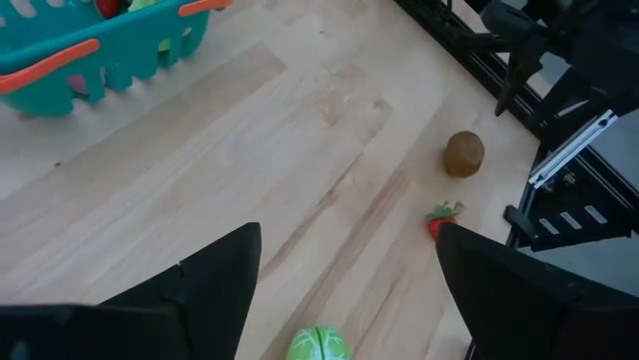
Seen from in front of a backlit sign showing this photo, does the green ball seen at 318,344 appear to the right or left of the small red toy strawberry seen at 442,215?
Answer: left
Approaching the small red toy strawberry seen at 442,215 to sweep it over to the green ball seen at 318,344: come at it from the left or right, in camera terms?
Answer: right
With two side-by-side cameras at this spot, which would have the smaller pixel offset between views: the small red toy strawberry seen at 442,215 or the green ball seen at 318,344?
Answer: the small red toy strawberry
